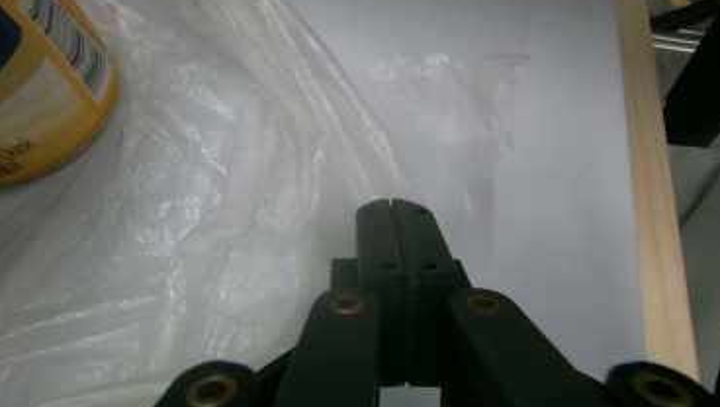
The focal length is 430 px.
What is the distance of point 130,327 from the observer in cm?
10.6

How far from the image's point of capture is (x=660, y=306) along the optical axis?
12.3 centimetres

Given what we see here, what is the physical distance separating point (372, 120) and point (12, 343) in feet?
0.376

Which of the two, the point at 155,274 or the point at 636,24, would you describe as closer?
the point at 155,274

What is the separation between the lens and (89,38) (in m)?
0.119

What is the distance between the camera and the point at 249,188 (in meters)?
0.126

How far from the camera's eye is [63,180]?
0.121 meters

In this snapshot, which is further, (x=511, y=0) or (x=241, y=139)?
(x=511, y=0)

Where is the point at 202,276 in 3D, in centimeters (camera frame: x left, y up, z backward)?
(4.2, -2.0, -11.3)

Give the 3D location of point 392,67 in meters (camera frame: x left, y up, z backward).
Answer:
(-0.011, 0.048, -0.151)

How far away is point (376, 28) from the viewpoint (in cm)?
15.9

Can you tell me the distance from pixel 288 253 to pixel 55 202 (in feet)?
0.225

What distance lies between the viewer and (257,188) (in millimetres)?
126

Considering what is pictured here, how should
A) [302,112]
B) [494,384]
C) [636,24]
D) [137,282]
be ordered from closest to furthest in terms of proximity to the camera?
[494,384]
[137,282]
[302,112]
[636,24]

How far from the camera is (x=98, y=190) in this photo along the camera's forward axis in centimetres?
12.1

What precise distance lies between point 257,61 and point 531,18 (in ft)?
0.346

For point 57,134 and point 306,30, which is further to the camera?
point 306,30

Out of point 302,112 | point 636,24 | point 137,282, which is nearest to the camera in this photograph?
point 137,282

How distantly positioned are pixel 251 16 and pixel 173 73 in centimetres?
3.6

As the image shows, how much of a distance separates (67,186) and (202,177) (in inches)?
1.50

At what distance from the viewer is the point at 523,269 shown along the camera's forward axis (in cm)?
12.2

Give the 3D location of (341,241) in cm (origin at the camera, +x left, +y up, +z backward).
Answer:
(0.5, -0.9, -10.2)
